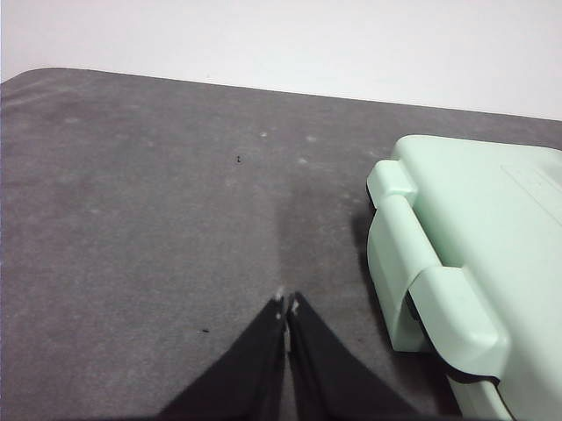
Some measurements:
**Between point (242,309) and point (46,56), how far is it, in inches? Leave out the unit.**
24.0

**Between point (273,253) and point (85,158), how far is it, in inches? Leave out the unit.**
9.2

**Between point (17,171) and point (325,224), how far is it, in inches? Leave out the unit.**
11.6

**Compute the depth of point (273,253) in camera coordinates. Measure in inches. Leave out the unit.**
12.7

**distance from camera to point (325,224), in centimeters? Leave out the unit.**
36.7

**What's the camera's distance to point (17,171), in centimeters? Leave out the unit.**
37.7

